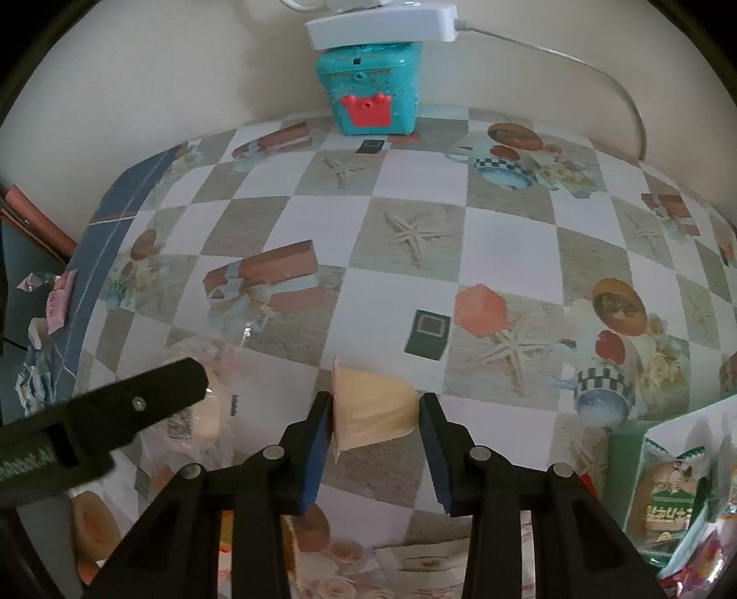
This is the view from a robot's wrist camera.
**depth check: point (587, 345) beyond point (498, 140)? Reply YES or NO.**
NO.

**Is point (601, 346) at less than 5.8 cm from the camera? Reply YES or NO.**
NO.

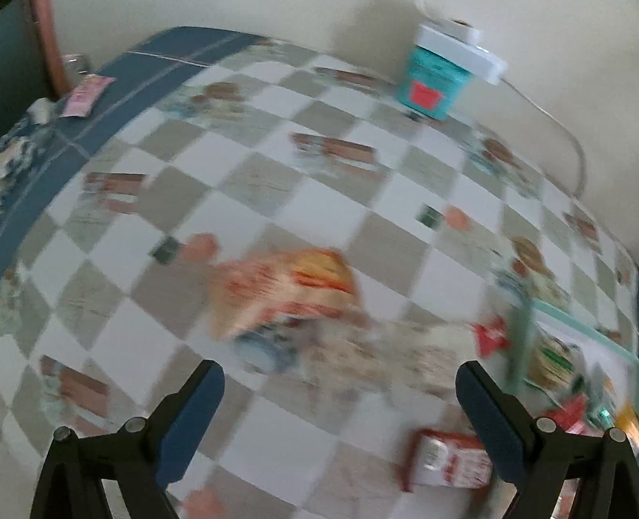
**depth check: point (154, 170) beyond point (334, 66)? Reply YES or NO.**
NO.

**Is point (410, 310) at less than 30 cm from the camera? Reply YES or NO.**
YES.

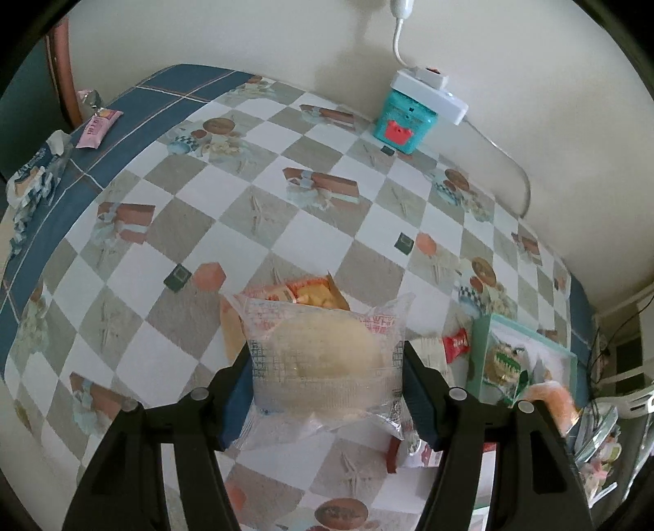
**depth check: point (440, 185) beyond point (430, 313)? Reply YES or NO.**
YES.

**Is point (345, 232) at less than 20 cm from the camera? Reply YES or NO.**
NO.

